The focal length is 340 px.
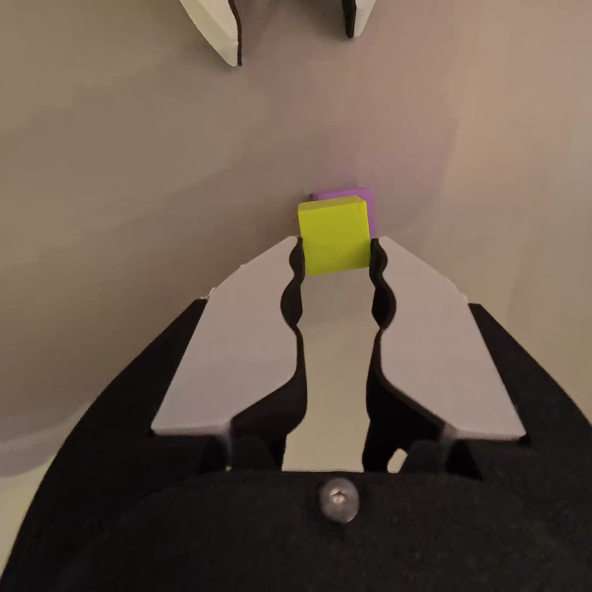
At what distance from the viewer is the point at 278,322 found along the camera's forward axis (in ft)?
0.286

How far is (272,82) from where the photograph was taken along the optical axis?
0.157 metres

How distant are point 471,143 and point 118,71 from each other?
0.586 ft

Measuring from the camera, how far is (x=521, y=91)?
161 mm

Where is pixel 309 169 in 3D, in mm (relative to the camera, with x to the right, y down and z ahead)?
(8, -68, 173)

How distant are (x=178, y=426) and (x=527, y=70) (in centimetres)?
22.5

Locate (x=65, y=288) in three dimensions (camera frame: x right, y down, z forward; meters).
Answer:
(-0.116, -0.006, 0.190)

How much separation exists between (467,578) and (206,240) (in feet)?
0.559

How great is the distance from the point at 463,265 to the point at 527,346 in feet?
0.275

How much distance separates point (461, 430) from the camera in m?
0.062

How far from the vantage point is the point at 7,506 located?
0.779 ft

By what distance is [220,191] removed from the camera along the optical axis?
0.175m

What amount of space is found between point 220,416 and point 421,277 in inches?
2.63

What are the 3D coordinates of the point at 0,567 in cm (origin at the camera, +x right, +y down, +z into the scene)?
(-18.3, 16.8, 25.4)

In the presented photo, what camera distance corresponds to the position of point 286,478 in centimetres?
5.5

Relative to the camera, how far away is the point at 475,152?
17.2 centimetres

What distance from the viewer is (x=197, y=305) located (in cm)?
9.5
